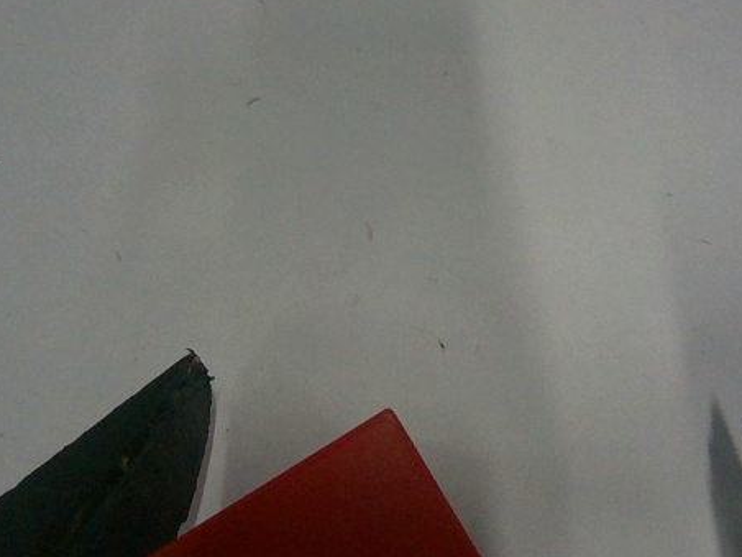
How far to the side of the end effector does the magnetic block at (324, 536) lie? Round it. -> left by 2 centimetres
